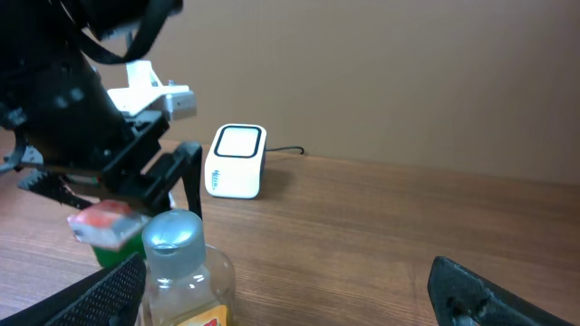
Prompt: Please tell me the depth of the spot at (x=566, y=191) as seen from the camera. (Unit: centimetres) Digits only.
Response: 53

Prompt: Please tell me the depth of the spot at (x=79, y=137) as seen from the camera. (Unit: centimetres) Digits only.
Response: 18

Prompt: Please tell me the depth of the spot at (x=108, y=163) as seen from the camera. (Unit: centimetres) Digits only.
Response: 18

